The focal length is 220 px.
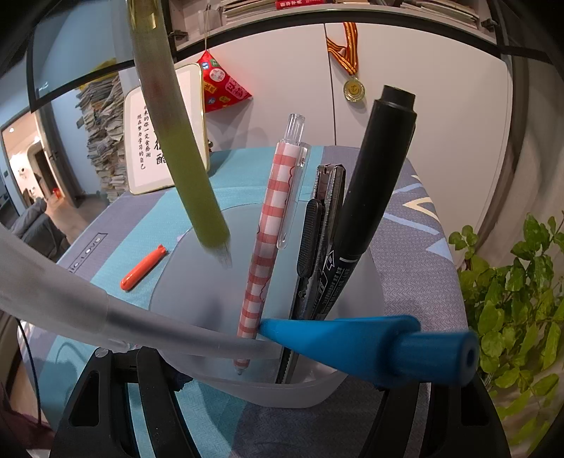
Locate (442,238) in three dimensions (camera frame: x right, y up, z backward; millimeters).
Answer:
(167, 3, -178)

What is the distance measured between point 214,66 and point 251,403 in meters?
0.669

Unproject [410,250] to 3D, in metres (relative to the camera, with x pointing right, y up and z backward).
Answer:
(0.121, -0.009, -0.176)

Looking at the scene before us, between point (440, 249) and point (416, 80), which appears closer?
point (440, 249)

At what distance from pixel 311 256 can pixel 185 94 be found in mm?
397

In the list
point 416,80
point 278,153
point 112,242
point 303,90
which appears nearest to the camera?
point 278,153

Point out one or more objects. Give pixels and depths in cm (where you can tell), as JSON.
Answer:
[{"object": "black utility knife", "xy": [317, 247], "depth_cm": 7.7}, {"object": "long frosted white pen", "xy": [88, 307]}, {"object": "frosted translucent plastic pen cup", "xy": [247, 388]}, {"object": "blue-capped pen", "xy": [370, 342]}, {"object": "thick black marker", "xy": [374, 183], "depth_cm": 4.6}, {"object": "orange pen cap", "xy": [143, 268], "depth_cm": 19.6}]

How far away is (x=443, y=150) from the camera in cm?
42.5

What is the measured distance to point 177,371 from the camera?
0.063 metres

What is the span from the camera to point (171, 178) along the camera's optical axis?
34.9 cm

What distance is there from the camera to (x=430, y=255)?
166 millimetres

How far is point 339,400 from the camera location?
9.7 cm

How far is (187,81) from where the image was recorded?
0.963 feet

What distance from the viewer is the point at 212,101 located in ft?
1.604

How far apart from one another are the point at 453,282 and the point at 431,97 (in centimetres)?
49.6

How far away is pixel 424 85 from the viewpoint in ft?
1.105

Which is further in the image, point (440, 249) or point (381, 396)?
point (440, 249)

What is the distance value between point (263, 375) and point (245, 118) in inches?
25.55
